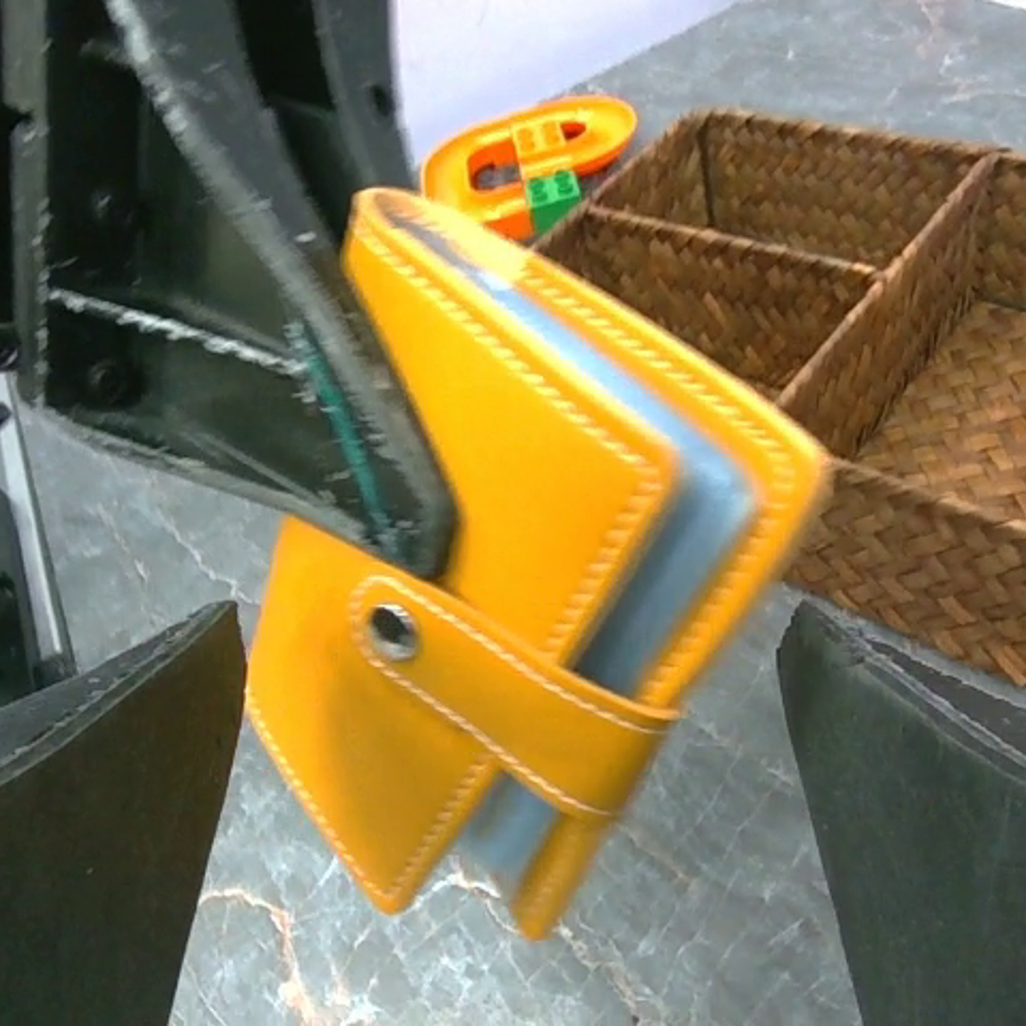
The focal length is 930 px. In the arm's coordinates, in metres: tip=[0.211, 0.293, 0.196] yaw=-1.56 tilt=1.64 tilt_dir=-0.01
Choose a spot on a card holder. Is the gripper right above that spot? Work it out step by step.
Card holder: pixel (467, 695)
Where the gripper would land: (511, 619)
Offset right in the picture: about -0.006 m
Offset up in the picture: about -0.015 m
Picture right, in the arm's axes = (cos(yaw), sin(yaw)) = (cos(-1.56), sin(-1.56)) = (0.011, -1.000)
Picture up, in the arm's axes = (-sin(yaw), cos(yaw)) = (1.000, 0.011)
Move = offset right * picture right + offset up * picture up = -0.006 * (0.011, -1.000) + (-0.015) * (1.000, 0.011) = (-0.015, 0.006) m
Goal = tip + move = (0.211, 0.293) + (-0.015, 0.006) = (0.196, 0.299) m
Distance to move = sqrt((-0.015)^2 + 0.006^2) = 0.016 m
Lined up (within 0.02 m)? 0.016 < 0.02, so yes
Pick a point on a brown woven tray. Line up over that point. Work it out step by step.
Brown woven tray: pixel (982, 304)
Where the gripper would land: (511, 619)
Offset right in the picture: about 0.184 m
Offset up in the picture: about 0.280 m
Picture right, in the arm's axes = (cos(yaw), sin(yaw)) = (cos(-1.56), sin(-1.56)) = (0.011, -1.000)
Picture up, in the arm's axes = (-sin(yaw), cos(yaw)) = (1.000, 0.011)
Move = offset right * picture right + offset up * picture up = 0.184 * (0.011, -1.000) + 0.280 * (1.000, 0.011) = (0.282, -0.181) m
Goal = tip + move = (0.211, 0.293) + (0.282, -0.181) = (0.493, 0.112) m
Distance to move = sqrt(0.282^2 + (-0.181)^2) = 0.335 m
Lined up already (within 0.02 m)? 0.335 >= 0.02, so no
